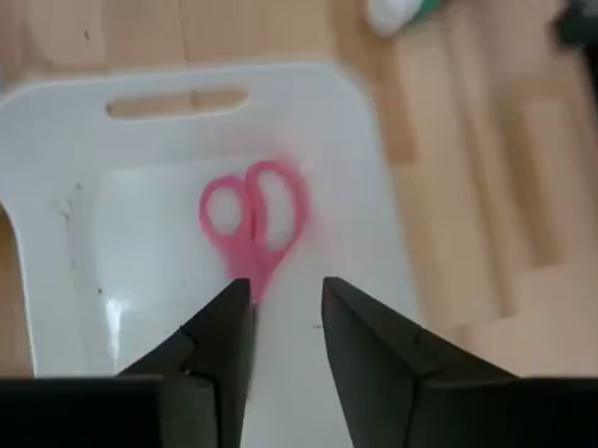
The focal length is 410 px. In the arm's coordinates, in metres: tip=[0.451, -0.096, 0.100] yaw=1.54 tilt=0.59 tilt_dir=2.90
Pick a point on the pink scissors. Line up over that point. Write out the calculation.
Pink scissors: at (254, 260)
Where the gripper would land: (249, 310)
Gap right in the image ≈ 0.002 m
Gap up in the image ≈ 0.025 m
Image right, in the arm's axes = (cos(yaw), sin(yaw)) = (cos(1.54), sin(1.54)) = (0.031, 1.000)
Image up, in the arm's axes = (-sin(yaw), cos(yaw)) = (-1.000, 0.031)
Move = gap right × image right + gap up × image up = 0.002 × (0.031, 1.000) + 0.025 × (-1.000, 0.031) = (-0.025, 0.003) m
Target = tip + move = (0.451, -0.096) + (-0.025, 0.003) = (0.426, -0.093) m
Length of the move = √((-0.025)² + 0.003²) = 0.025 m
Lined up before the move (within 0.02 m)? 0.025 ≥ 0.02, so no
